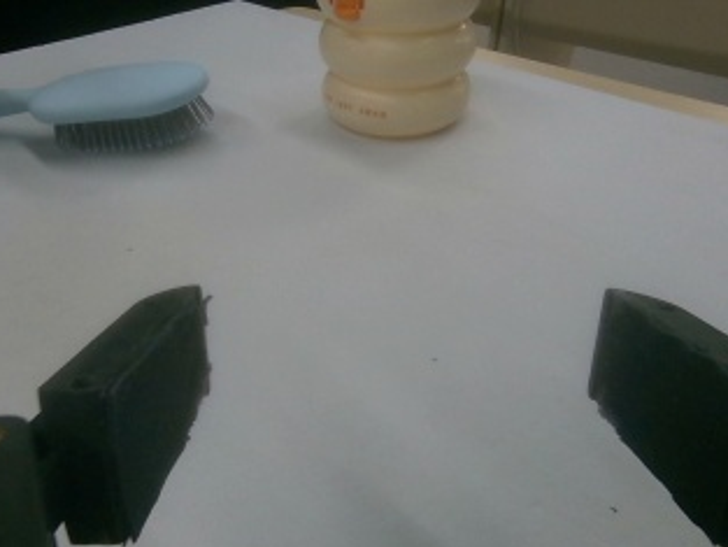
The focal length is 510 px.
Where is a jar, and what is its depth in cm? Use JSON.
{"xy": [396, 73], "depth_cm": 30.6}
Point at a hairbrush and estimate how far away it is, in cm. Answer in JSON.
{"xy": [63, 103], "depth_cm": 31.2}
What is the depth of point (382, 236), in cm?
25.7
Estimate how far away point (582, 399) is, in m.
0.179
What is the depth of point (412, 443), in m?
0.167
